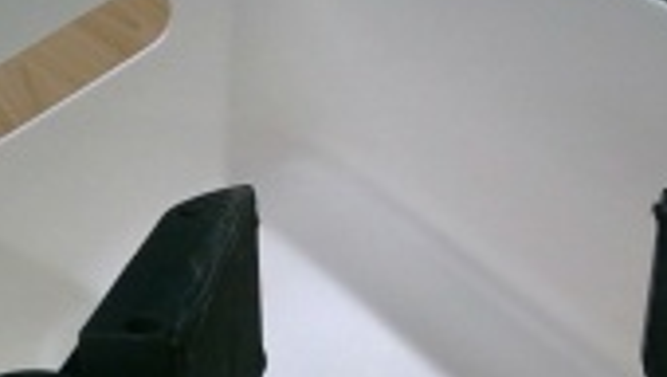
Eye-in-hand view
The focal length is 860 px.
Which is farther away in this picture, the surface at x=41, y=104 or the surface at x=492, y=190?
The surface at x=41, y=104
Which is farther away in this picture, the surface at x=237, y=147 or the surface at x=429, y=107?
The surface at x=237, y=147
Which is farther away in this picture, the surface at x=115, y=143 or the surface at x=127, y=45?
The surface at x=127, y=45
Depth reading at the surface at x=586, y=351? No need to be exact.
29 cm
